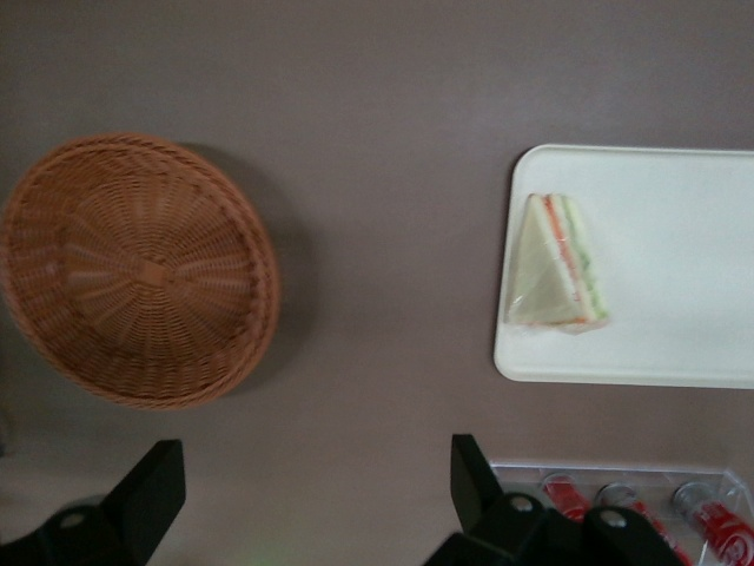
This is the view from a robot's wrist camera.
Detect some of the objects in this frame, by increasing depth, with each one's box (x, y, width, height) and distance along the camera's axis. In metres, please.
1. wrapped sandwich: [508, 195, 100, 136]; 0.489 m
2. white tray: [495, 145, 259, 243]; 0.493 m
3. brown wicker basket: [1, 133, 279, 276]; 0.506 m
4. red soda can: [673, 481, 81, 85]; 0.509 m

